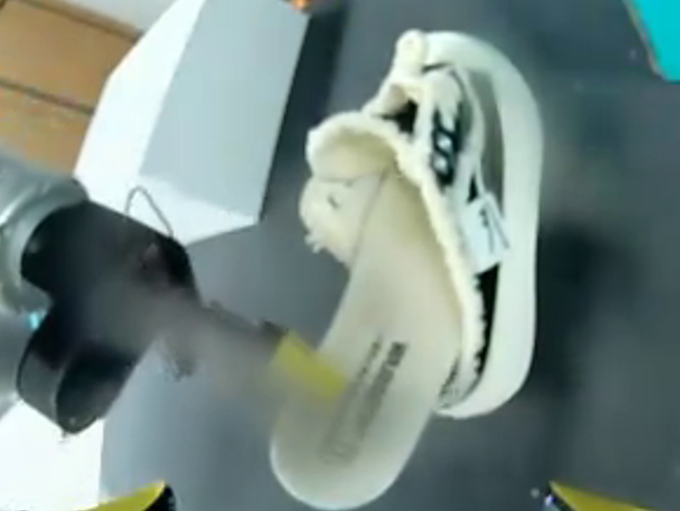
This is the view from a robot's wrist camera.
What's the depth of the spot at pixel (655, 87) in this frame (cm)?

The camera is 24.7 cm from the spot at pixel (655, 87).

What's the depth to the spot at pixel (226, 90) (cm)?

I'd estimate 50.1 cm.

Compare the depth of the spot at pixel (59, 287) and the spot at pixel (10, 341); which is closer to the camera?

The spot at pixel (59, 287) is closer to the camera.

Does the gap between the lens and the spot at pixel (404, 247) exceed 60 cm? True or false?

false

Guess how far the spot at pixel (512, 73) is from the lens. In cm, please.

Roughly 29.3 cm.

Report the depth value at the spot at pixel (62, 268). In cm, please.

That's 23.0 cm.

Find the distance between the spot at pixel (404, 247) and the spot at pixel (10, 341). In cm, please.

Straight line: 26.7 cm.

